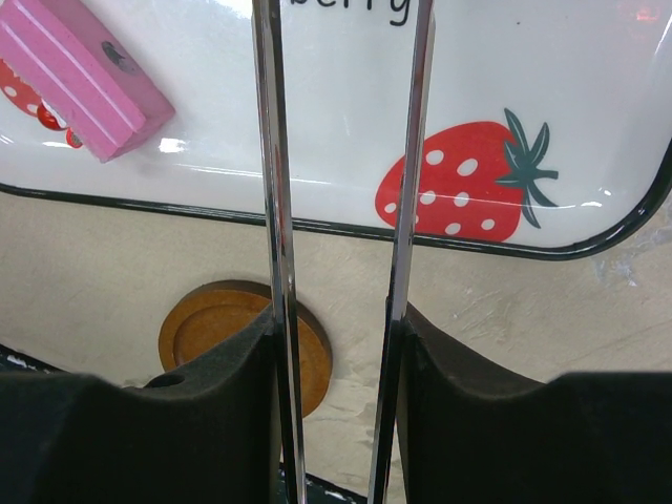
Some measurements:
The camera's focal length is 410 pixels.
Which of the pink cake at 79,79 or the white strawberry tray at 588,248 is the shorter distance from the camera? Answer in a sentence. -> Comparing the pink cake at 79,79 and the white strawberry tray at 588,248, the smaller distance from the camera belongs to the pink cake.
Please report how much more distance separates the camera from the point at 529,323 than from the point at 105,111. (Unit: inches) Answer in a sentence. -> Along the optical axis, the point at 529,323 is offset behind the point at 105,111 by 2.5 in.
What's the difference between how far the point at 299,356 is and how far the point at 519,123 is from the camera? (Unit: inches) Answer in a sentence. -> The camera's distance to the point at 299,356 is greater than its distance to the point at 519,123 by 2.5 in.
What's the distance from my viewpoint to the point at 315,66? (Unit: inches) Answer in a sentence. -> The distance from the camera to the point at 315,66 is 7.3 in.
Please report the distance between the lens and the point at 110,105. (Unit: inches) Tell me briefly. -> The point at 110,105 sits 6.8 in from the camera.
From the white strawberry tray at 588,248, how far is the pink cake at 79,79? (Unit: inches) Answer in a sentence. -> The pink cake at 79,79 lies at a distance from the white strawberry tray at 588,248 of about 9.4 in.
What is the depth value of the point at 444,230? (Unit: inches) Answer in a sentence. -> In camera coordinates, the point at 444,230 has a depth of 8.0 in.
